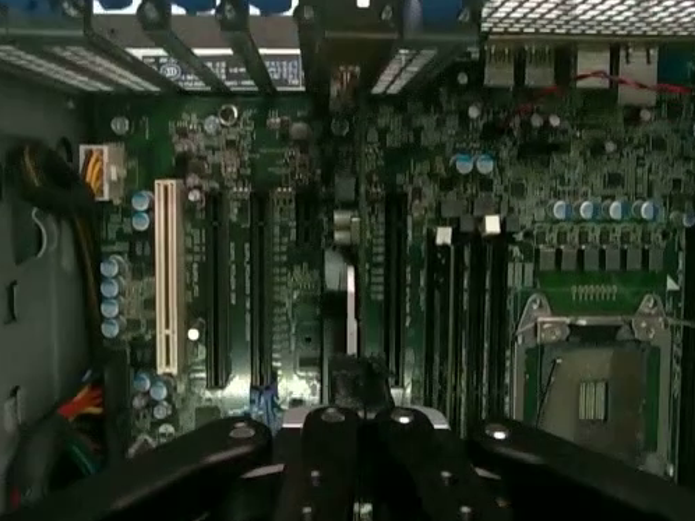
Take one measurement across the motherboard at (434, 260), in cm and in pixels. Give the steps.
True size ≈ 27.4 cm
Edges: (102, 247), (685, 271)
Size in the image = √((685 − 102)² + (271 − 247)²) = 583 px
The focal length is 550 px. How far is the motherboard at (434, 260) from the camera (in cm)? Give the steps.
Distance from the camera = focal length × true size ÷ size in the image = 550 × 27.4 ÷ 583 = 25.8 cm
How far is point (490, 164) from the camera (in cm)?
24.7
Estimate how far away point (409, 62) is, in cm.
17.6
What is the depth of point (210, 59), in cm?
18.0
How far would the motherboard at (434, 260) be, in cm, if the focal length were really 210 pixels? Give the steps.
Distance from the camera = focal length × true size ÷ size in the image = 210 × 27.4 ÷ 583 = 9.9 cm
